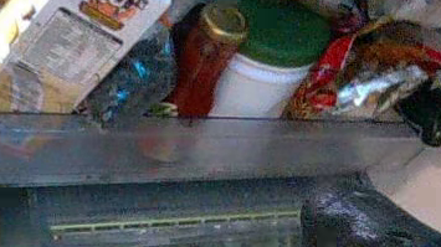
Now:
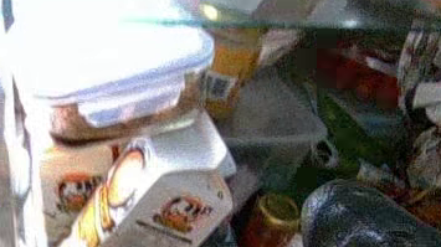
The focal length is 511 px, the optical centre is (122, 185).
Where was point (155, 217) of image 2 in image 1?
[82, 5]
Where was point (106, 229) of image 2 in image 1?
[25, 17]
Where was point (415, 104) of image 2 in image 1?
out of view
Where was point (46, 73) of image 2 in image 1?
out of view
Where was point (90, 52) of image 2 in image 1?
out of view
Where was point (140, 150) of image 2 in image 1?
out of view
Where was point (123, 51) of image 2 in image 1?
out of view
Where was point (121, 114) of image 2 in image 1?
out of view
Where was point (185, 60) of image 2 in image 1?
out of view
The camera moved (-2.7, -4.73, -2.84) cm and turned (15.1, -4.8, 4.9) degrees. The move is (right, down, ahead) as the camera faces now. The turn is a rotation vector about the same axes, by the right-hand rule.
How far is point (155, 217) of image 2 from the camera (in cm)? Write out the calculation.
In image 1: (82, 5)
Lens distortion: small
With the camera's turn undone = (82, 5) rotated by (-15.1, 4.8, -4.9) degrees = (117, 149)
Shift in y = 149 - 217 = -68 px
Pixels from centre = 149 - 185 = -36 px
Depth = (focal length * move down - pixels from centre * move ahead) / shift = (511 * (-4.73) - (-36) * (-2.84)) / (-68) = (-2417.03 - 102.24) / (-68) = -2519.27 / (-68) = 37.0 cm
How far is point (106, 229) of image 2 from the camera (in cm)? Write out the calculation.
In image 1: (25, 17)
Lens distortion: small
With the camera's turn undone = (25, 17) rotated by (-15.1, 4.8, -4.9) degrees = (65, 165)
Shift in y = 165 - 229 = -64 px
Pixels from centre = 165 - 185 = -20 px
Depth = (focal length * move down - pixels from centre * move ahead) / shift = (511 * (-4.73) - (-20) * (-2.84)) / (-64) = (-2417.03 - 56.8) / (-64) = -2473.83 / (-64) = 38.7 cm
